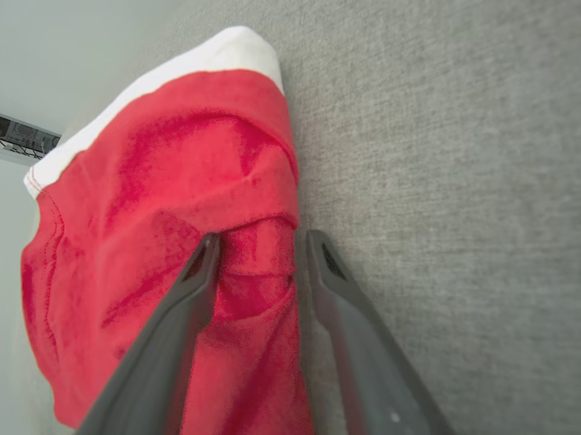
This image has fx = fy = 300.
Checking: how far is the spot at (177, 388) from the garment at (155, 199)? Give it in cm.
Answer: The distance is about 7.4 centimeters.
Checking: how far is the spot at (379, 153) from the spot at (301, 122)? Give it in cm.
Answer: The distance is about 3.7 centimeters.
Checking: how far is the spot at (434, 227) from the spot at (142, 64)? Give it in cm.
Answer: The distance is about 30.1 centimeters.
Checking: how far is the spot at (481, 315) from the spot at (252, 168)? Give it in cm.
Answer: The distance is about 7.2 centimeters.
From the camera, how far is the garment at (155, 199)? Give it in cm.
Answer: Maybe 11.2 centimeters.
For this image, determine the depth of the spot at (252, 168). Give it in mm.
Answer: Its depth is about 96 millimeters.
